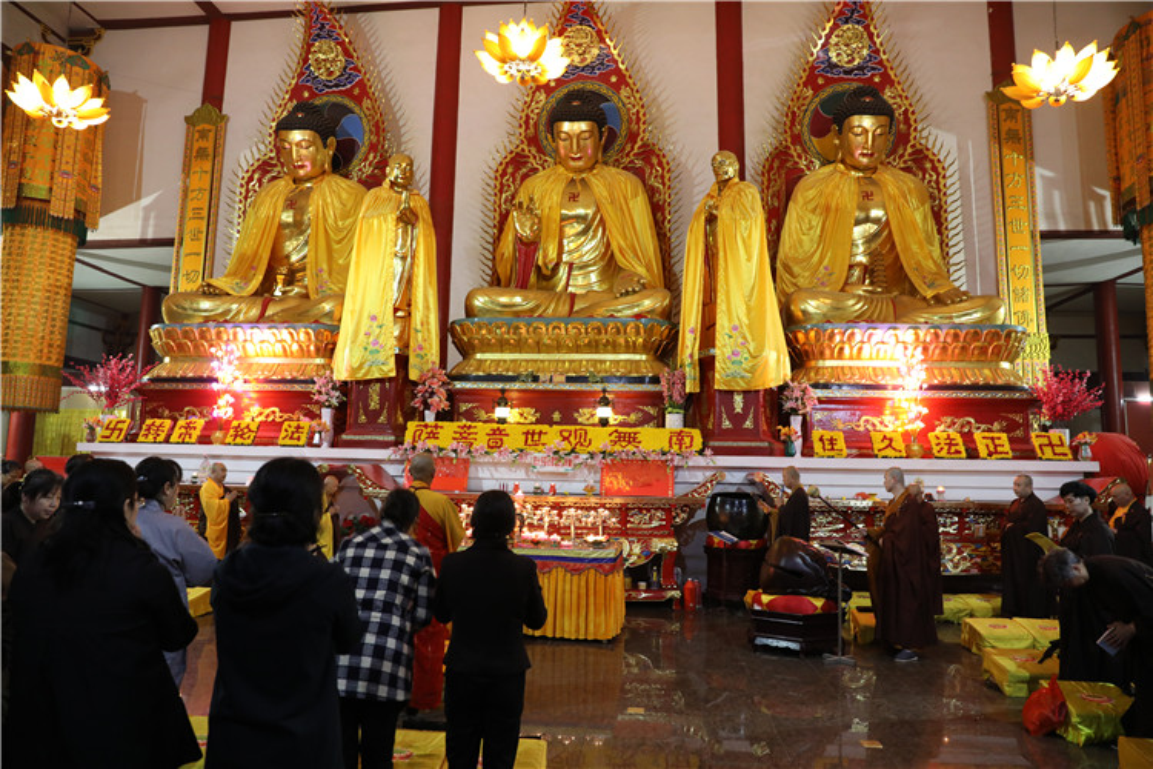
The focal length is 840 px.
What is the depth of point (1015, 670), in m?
4.289
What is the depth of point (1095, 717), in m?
3.497
